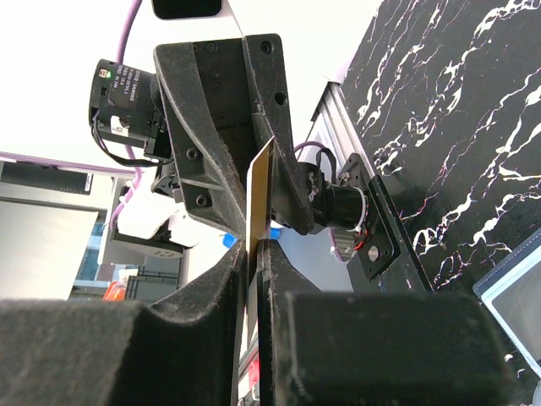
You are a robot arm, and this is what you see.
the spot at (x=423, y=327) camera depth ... 3 cm.
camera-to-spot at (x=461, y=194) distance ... 32 cm.
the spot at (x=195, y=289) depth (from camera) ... 9 cm.
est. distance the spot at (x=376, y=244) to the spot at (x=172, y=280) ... 220 cm.
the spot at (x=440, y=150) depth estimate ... 36 cm.
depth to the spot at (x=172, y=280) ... 240 cm.
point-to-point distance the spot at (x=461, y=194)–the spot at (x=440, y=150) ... 6 cm.
